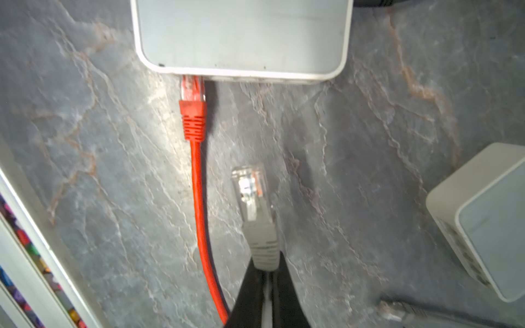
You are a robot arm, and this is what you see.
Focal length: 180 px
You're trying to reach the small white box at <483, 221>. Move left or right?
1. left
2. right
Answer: 2.
